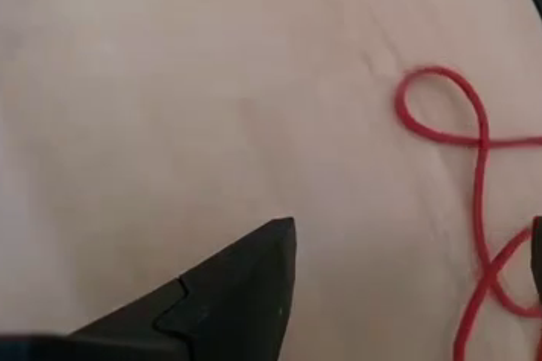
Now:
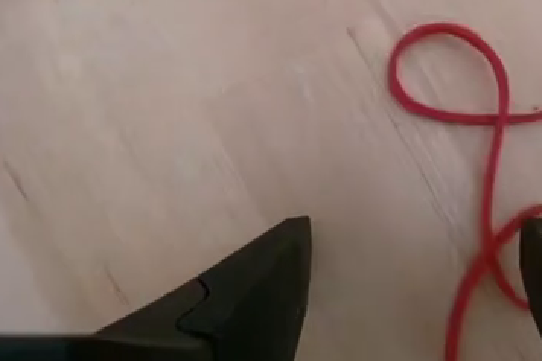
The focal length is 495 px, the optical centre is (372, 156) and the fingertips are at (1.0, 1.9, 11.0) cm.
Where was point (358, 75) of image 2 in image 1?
[370, 95]
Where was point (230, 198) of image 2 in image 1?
[253, 194]
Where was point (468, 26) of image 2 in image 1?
[458, 72]
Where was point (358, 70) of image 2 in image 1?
[370, 91]
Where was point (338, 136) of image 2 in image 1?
[352, 145]
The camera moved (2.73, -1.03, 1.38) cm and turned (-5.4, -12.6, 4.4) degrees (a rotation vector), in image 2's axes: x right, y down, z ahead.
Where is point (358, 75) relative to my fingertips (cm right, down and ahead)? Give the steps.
In image 1: (370, 95)
Lens distortion: small
With the camera's turn undone = (370, 95) rotated by (5.4, 12.6, -4.4) degrees = (475, 41)
Parallax in x = 475 − 358 = 117 px
Pixels from centre = 475 − 372 = 103 px
Depth = (focal length × move right − pixels from centre × move ahead) / parallax = (495 × 2.73 − 103 × 1.38) / 117 = (1351.35 − 142.14) / 117 = 1209.21 / 117 = 10.3 cm
Right of the camera = (x − centre x) × depth / focal length = (358 − 372) × 10.3 / 495 = -0.3 cm
Down from the camera = (y − centre y) × depth / focal length = (75 − 156) × 10.3 / 495 = -1.7 cm
Offset = (right, down, depth) − fingertips = (-0.3, -1.7, 10.3) − (1.0, 1.9, 11.0) = (-1.3, -3.6, -0.7) cm
If I closed now, would that point be between the fingertips? no
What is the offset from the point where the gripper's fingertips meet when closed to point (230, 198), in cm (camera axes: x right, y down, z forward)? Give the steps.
In image 1: (253, 194)
Lens distortion: small
With the camera's turn undone = (253, 194) rotated by (5.4, 12.6, -4.4) degrees = (366, 151)
Parallax in x = 366 − 230 = 136 px
Pixels from centre = 366 − 372 = -6 px
Depth = (focal length × move right − pixels from centre × move ahead) / parallax = (495 × 2.73 − (-6) × 1.38) / 136 = (1351.35 − (-8.28)) / 136 = 1359.63 / 136 = 10.0 cm
Right of the camera = (x − centre x) × depth / focal length = (230 − 372) × 10.0 / 495 = -2.9 cm
Down from the camera = (y − centre y) × depth / focal length = (198 − 156) × 10.0 / 495 = 0.8 cm
Offset = (right, down, depth) − fingertips = (-2.9, 0.8, 10.0) − (1.0, 1.9, 11.0) = (-3.9, -1.1, -1.0) cm
If I closed now, would that point be between the fingertips? maybe
